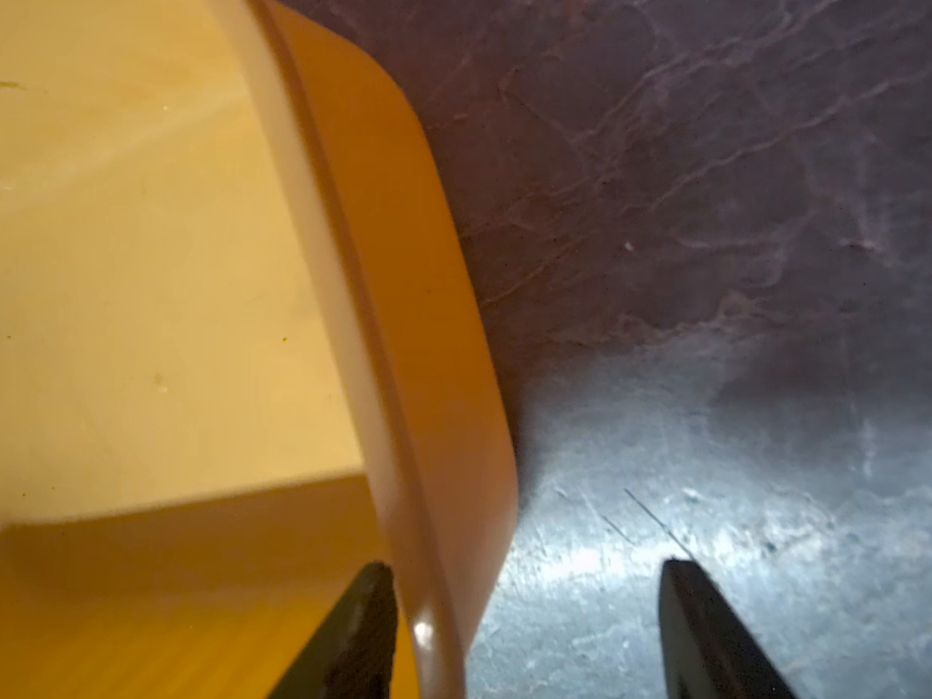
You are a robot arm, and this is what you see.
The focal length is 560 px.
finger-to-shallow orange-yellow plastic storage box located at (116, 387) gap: 0.16 m
